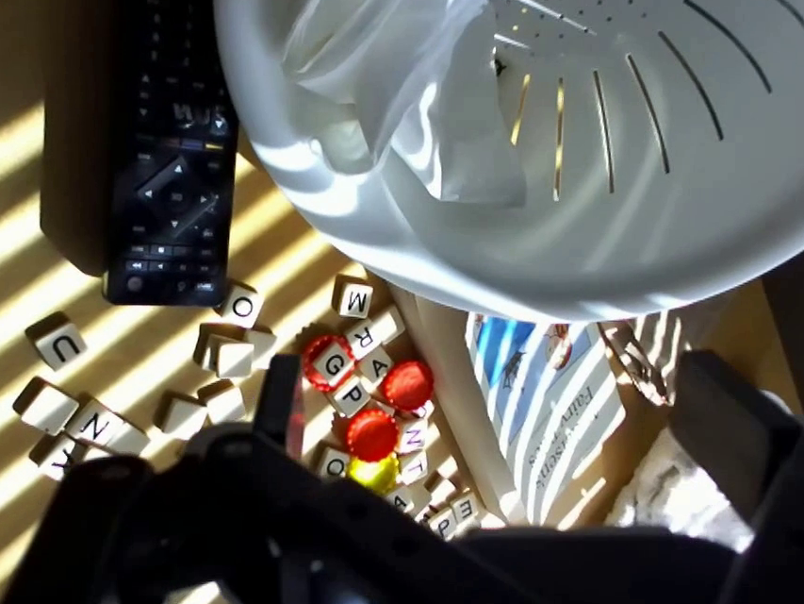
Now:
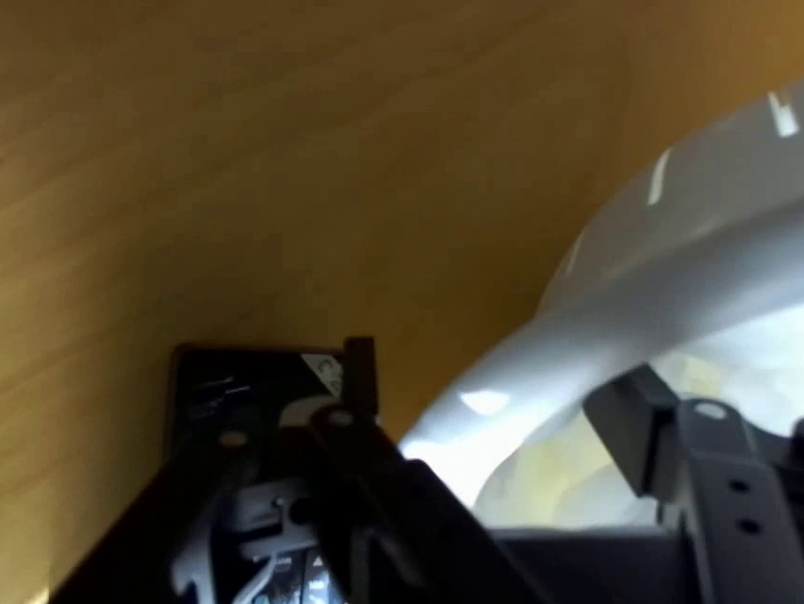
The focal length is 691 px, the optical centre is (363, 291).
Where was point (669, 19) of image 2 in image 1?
out of view
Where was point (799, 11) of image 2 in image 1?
out of view
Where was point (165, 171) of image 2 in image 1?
out of view
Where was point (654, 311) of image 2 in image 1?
moved
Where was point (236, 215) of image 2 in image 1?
out of view
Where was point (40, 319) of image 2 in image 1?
out of view
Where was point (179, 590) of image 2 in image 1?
on the gripper
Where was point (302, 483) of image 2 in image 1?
on the gripper
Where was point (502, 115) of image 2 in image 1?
out of view
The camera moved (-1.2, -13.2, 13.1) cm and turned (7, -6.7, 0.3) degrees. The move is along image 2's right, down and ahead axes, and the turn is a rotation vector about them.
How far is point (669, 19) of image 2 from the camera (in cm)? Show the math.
In image 1: out of view, so can't triangulate
Depth: about 27.6 cm
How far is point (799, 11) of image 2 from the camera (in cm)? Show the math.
In image 1: out of view, so can't triangulate
Depth: about 30.7 cm
